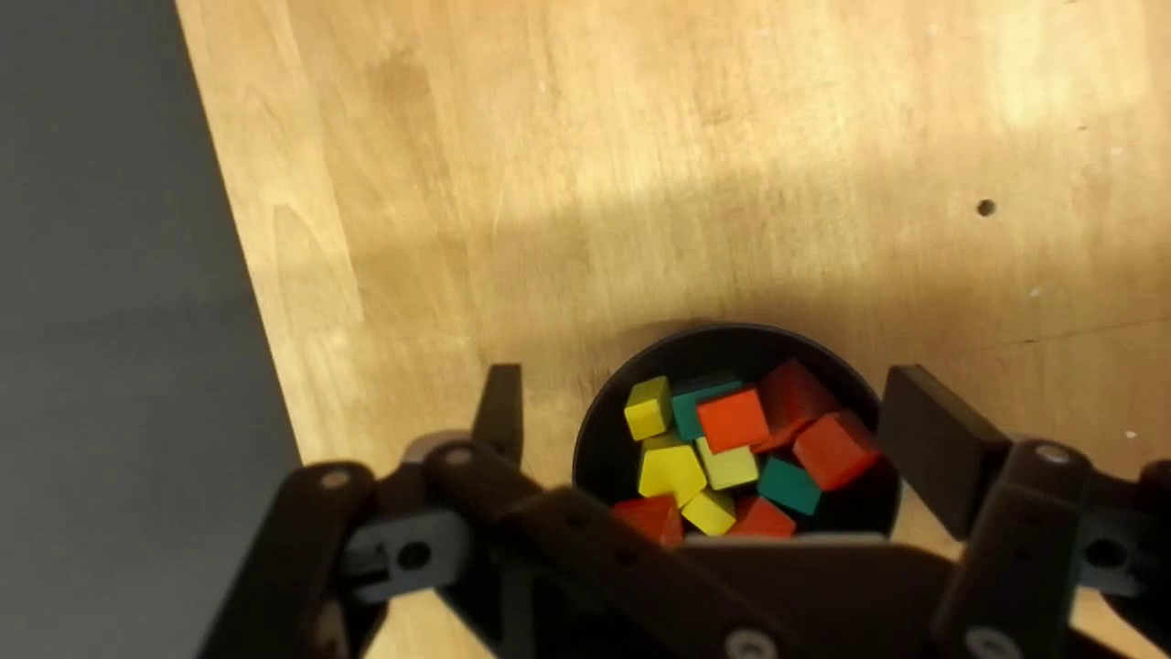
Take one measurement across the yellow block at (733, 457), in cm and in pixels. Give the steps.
Real size: about 2.9 cm
Edges: (702, 465), (752, 453)
Size in the image = sqrt((752 - 702)^2 + (465 - 453)^2) = 51 px
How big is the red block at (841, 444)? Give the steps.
Real size: about 3.7 cm
Edges: (808, 471), (865, 426)
Size in the image = sqrt((865 - 808)^2 + (471 - 426)^2) = 73 px
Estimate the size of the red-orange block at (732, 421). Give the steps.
Real size: about 3.2 cm
Edges: (704, 430), (763, 412)
Size in the image = sqrt((763 - 704)^2 + (430 - 412)^2) = 62 px
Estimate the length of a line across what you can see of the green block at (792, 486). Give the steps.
Real size: about 3.3 cm
Edges: (761, 474), (818, 497)
Size in the image = sqrt((818 - 761)^2 + (497 - 474)^2) = 61 px
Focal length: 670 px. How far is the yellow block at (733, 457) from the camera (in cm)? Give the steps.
Depth = focal length * real size / size in the image = 670 * 2.9 / 51 = 38.1 cm
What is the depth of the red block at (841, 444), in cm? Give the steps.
Depth = focal length * real size / size in the image = 670 * 3.7 / 73 = 34.0 cm
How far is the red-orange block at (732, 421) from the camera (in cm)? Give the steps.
Depth = focal length * real size / size in the image = 670 * 3.2 / 62 = 34.6 cm
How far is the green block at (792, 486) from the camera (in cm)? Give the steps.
Depth = focal length * real size / size in the image = 670 * 3.3 / 61 = 36.2 cm
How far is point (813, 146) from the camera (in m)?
0.38
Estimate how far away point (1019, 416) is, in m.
0.39
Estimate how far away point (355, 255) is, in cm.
42.7
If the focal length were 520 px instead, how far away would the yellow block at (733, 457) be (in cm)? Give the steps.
Depth = focal length * real size / size in the image = 520 * 2.9 / 51 = 29.6 cm
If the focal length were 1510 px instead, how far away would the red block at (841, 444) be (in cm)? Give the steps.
Depth = focal length * real size / size in the image = 1510 * 3.7 / 73 = 76.5 cm
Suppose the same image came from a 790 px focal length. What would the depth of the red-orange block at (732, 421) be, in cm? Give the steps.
Depth = focal length * real size / size in the image = 790 * 3.2 / 62 = 40.8 cm
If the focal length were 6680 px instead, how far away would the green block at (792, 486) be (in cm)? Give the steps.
Depth = focal length * real size / size in the image = 6680 * 3.3 / 61 = 361.4 cm
